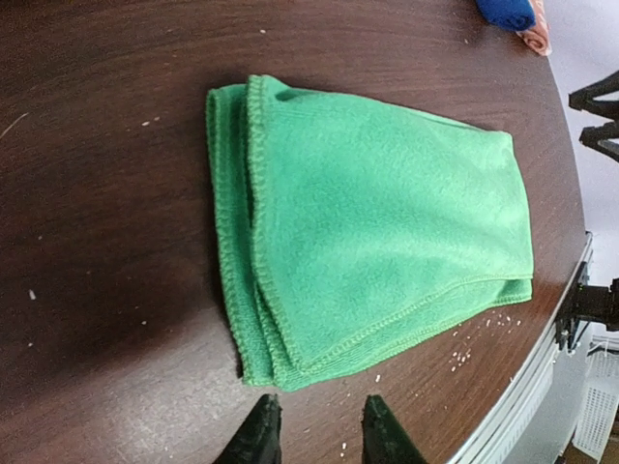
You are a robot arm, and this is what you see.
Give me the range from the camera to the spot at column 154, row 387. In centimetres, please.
12.5 cm
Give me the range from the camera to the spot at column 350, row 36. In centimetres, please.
18.3 cm
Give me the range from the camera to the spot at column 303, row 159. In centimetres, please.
14.0 cm
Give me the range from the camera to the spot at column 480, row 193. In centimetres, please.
21.9 cm
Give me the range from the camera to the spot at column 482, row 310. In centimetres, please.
26.3 cm
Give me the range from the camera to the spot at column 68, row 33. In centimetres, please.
9.9 cm
